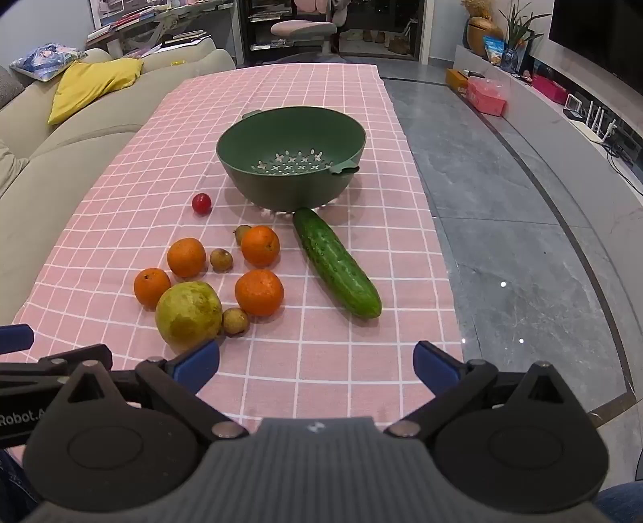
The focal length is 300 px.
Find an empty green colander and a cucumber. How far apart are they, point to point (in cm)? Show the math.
Empty green colander: at (291, 155), depth: about 46.0 cm
Cucumber: at (336, 262), depth: about 29.1 cm
Offset across the image: about 18.8 cm
Depth offset = 46.0 - 29.1 = 16.9 cm
Distance = sqrt(offset across the image^2 + depth offset^2) = sqrt(18.8^2 + 16.9^2) = 25.3 cm
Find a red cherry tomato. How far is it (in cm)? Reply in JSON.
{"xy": [201, 203], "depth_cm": 37.9}
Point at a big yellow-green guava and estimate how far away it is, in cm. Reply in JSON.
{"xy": [188, 315], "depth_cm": 23.4}
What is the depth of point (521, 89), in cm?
127.8
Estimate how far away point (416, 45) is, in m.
2.271
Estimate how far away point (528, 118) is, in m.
1.288
